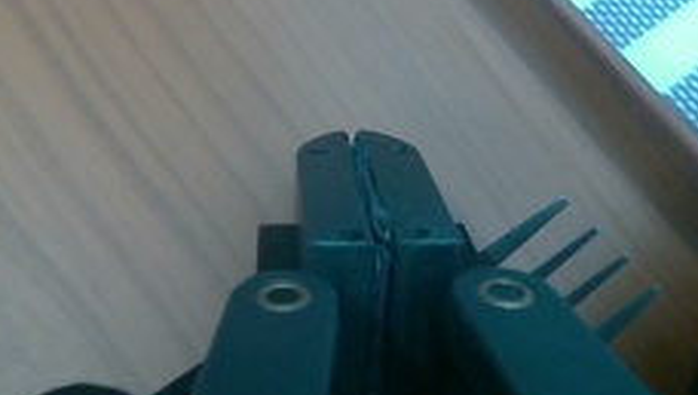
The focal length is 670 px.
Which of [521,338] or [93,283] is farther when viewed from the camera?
[93,283]

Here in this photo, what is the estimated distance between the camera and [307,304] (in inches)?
2.70

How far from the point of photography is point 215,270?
4.43 inches

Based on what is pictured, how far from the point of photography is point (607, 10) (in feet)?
0.45

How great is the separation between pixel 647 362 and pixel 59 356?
9.6 centimetres

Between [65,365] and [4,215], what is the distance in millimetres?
28

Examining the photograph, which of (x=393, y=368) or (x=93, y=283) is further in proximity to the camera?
(x=93, y=283)

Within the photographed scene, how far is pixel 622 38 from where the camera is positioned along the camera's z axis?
0.445 ft

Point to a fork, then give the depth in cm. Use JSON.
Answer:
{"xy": [604, 274], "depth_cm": 11.8}

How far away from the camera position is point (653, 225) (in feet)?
0.40

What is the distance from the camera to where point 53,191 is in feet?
0.37

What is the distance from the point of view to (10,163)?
0.374 ft

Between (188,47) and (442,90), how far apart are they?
49mm

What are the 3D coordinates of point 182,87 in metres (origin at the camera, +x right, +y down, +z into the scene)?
(-0.031, -0.021, 0.121)

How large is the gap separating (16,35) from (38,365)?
0.06m

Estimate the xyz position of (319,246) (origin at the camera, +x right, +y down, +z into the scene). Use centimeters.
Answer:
(-0.3, 0.5, 7.5)

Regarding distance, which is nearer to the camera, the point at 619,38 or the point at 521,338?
the point at 521,338

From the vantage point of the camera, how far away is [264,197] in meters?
0.12
